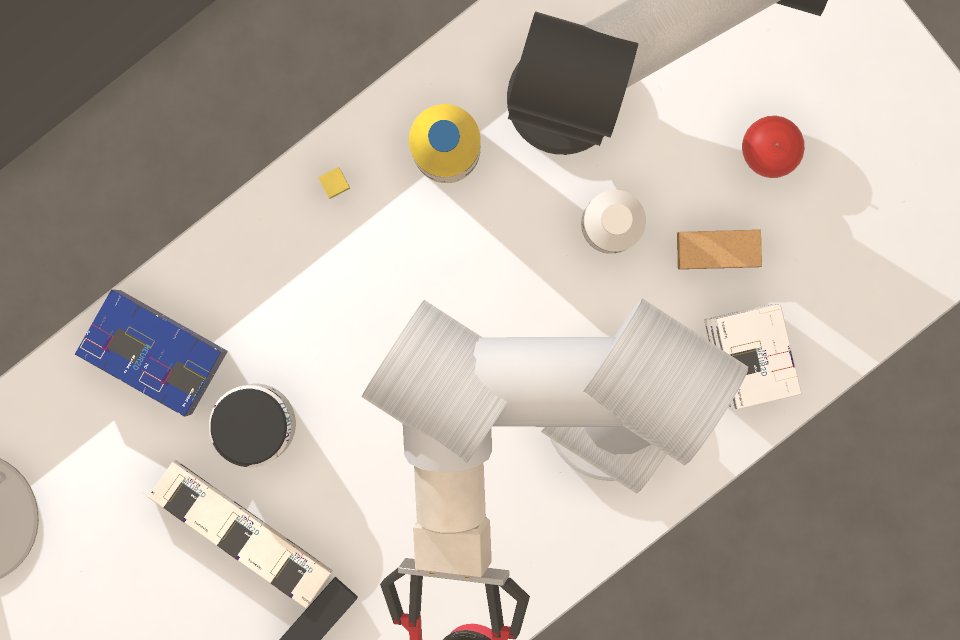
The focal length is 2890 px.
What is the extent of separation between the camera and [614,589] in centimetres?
386.5

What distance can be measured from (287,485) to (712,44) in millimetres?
626

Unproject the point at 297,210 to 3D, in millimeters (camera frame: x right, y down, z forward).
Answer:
(-187, -112, 2952)

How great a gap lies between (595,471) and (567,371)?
43.0 centimetres

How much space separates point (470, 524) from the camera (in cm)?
259.1

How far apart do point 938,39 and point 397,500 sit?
1.280 meters

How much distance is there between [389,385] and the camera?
8.275 ft

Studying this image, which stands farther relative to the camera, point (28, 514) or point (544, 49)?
point (28, 514)

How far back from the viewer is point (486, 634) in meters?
2.708

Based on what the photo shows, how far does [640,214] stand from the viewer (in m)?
2.852

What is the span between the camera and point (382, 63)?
12.685 ft

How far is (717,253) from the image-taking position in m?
2.917

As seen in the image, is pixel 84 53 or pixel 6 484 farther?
pixel 84 53

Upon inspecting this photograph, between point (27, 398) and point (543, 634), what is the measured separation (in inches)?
44.02

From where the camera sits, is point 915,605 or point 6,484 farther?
point 915,605

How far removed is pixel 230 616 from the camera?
2951 millimetres

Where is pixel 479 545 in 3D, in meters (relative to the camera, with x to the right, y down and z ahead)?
(0.000, 0.203, 2.601)
